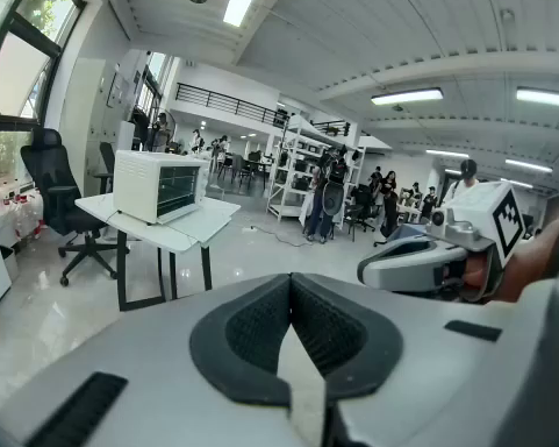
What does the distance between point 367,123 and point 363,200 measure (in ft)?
7.647

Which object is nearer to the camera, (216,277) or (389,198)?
(216,277)

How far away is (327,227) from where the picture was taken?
2874mm

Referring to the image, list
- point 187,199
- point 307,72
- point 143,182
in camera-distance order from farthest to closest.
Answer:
1. point 307,72
2. point 187,199
3. point 143,182

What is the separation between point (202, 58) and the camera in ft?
6.798

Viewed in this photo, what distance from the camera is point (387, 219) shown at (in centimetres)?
283.5

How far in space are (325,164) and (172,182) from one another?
2261 millimetres

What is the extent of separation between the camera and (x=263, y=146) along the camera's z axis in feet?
16.257

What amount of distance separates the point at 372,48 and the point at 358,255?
3.107 metres

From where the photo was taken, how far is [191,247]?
2.028 ft

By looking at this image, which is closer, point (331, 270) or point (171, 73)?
point (331, 270)

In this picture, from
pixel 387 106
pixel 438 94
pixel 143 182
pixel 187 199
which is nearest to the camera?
pixel 143 182

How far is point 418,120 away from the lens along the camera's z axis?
298.7 centimetres

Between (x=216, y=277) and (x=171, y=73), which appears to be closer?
(x=216, y=277)

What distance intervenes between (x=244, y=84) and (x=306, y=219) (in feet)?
15.573

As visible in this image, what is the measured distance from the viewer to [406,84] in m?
1.840

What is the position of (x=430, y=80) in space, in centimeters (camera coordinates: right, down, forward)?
(228.2, -204.0, 153.5)

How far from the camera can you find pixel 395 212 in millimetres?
2682

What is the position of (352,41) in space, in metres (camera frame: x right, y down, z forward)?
(0.946, -2.334, 1.415)

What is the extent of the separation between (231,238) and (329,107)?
3.533 metres

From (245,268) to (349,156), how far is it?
339.5 cm

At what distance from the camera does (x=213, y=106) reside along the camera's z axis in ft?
15.512

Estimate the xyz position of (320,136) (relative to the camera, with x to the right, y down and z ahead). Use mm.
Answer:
(826, -1751, 3209)
